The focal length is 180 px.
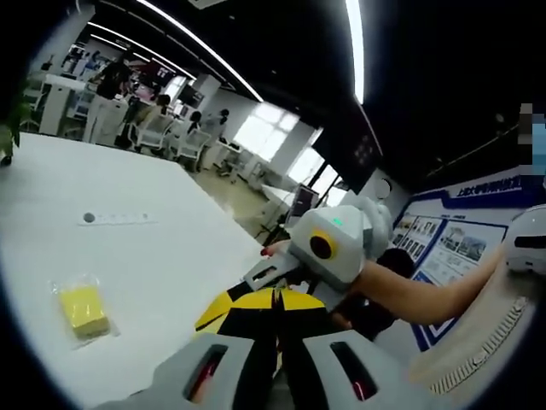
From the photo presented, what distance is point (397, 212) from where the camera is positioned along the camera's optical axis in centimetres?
391.9

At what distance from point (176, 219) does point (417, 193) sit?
184.71 inches

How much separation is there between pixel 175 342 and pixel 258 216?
11.170 feet

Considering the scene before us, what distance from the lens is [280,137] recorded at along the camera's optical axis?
5.231 meters

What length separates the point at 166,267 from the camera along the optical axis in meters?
0.396

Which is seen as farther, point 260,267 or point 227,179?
point 227,179

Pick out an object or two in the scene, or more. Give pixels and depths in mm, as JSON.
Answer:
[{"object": "table", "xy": [128, 172], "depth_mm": 612}]

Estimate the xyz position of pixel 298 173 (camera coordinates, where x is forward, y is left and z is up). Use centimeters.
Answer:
(505.2, -61.2, 88.7)

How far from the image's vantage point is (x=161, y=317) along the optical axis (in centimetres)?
26.7

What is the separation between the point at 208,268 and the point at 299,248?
16.98 inches

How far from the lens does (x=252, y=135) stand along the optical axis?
5453mm

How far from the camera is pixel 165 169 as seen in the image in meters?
0.912

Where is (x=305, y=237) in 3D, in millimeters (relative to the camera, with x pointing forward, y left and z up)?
(157, -26, -28)

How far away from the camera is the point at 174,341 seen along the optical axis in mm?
237

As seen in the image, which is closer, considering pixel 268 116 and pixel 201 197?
pixel 201 197

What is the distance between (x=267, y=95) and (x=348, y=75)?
3307 mm

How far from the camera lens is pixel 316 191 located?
111.5cm

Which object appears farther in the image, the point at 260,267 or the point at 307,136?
the point at 307,136
